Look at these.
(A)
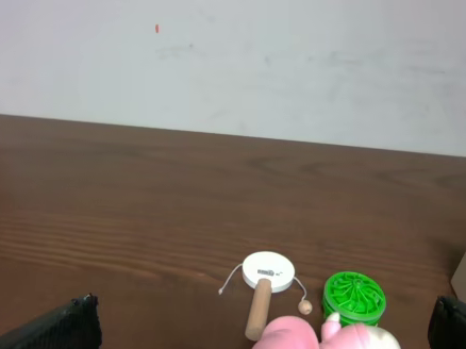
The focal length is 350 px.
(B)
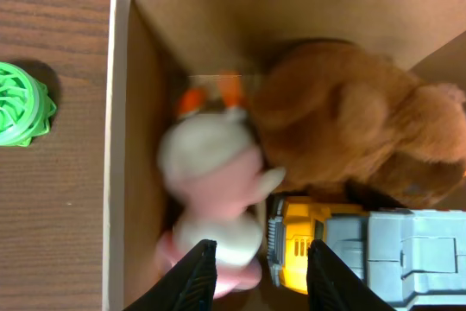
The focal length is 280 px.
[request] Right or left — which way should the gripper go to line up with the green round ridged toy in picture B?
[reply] Left
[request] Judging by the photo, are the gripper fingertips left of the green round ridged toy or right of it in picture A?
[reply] Left
